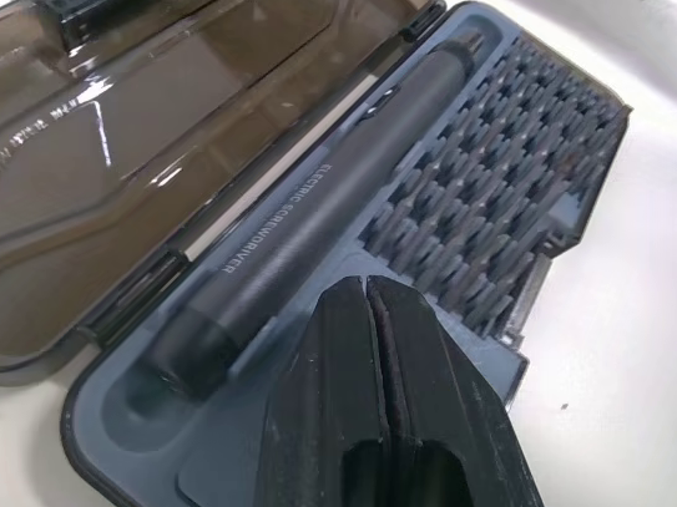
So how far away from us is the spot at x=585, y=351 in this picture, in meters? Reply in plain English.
Relative to the camera, the spot at x=585, y=351 sits at a depth of 0.151 m.
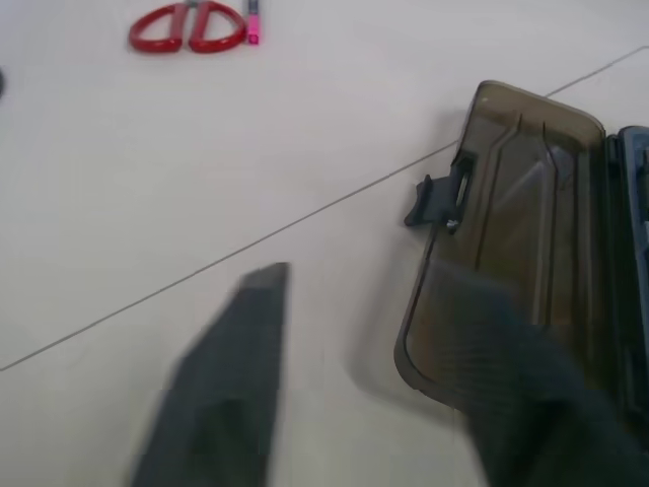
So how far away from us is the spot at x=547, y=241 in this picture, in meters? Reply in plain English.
Relative to the camera, the spot at x=547, y=241 sits at a depth of 0.200 m.
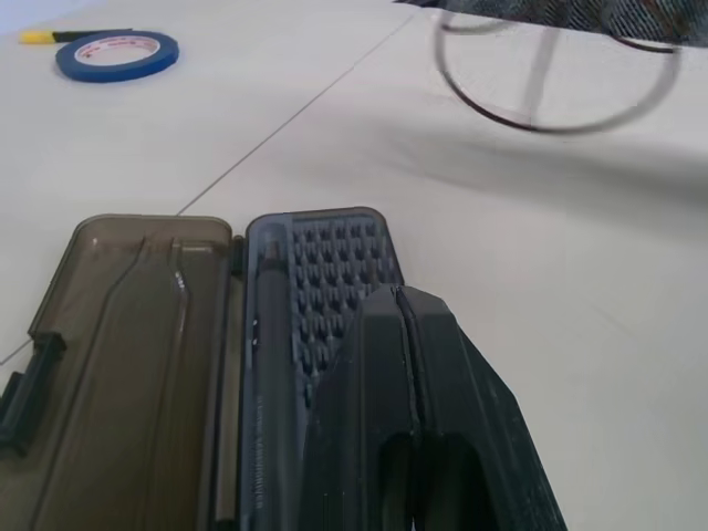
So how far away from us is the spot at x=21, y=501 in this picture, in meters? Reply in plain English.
Relative to the camera, the spot at x=21, y=501 sits at a depth of 0.156 m.
